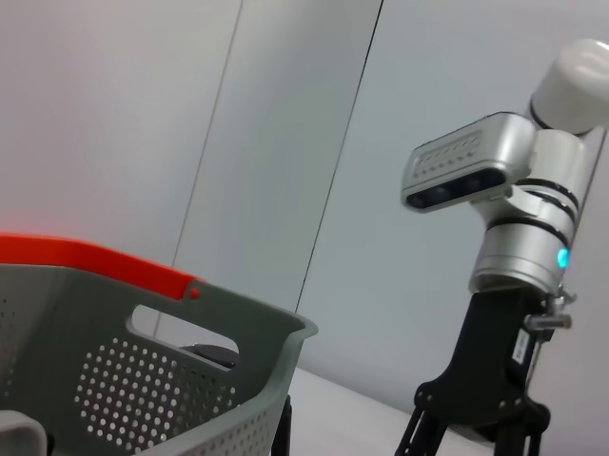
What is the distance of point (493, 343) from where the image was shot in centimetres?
42.2

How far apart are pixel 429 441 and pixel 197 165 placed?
15.54 inches

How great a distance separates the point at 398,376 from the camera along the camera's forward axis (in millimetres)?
920

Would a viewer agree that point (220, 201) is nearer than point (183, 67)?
No

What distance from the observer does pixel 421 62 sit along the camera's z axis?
3.059ft

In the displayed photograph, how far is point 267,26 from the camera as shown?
0.713 meters

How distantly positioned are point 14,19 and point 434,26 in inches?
26.66

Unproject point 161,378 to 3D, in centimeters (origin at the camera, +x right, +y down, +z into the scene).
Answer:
(-11.4, 12.3, 48.6)

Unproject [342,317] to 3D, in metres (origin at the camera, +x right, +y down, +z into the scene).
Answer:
(0.074, 0.143, 0.961)

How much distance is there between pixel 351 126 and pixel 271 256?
262 millimetres

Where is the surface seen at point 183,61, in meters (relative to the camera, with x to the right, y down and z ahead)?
(-0.118, -0.176, 0.598)

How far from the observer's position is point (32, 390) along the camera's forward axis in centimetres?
50.0

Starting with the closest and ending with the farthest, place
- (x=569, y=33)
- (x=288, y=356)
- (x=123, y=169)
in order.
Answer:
(x=288, y=356)
(x=123, y=169)
(x=569, y=33)

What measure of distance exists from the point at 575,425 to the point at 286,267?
0.477 m

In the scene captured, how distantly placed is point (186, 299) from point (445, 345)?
533 mm

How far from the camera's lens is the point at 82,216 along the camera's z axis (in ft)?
1.757

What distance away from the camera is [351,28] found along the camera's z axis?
0.923 metres

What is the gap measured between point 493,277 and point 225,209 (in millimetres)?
391

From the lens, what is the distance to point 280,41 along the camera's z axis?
0.751 m

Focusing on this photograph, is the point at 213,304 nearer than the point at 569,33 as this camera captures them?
Yes

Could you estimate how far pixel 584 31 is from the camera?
2.783 ft

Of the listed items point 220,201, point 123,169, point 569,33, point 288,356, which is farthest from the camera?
point 569,33

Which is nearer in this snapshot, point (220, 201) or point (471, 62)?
point (220, 201)
